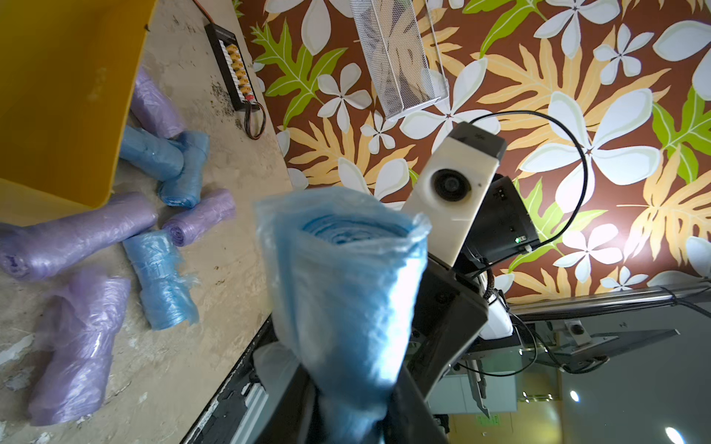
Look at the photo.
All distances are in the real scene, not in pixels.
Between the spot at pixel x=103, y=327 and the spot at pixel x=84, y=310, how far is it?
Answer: About 1.9 centimetres
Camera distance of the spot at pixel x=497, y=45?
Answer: About 54.3 centimetres
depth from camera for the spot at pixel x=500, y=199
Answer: About 21.0 centimetres
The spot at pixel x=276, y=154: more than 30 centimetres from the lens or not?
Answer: Yes
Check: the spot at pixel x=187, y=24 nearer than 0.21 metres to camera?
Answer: No
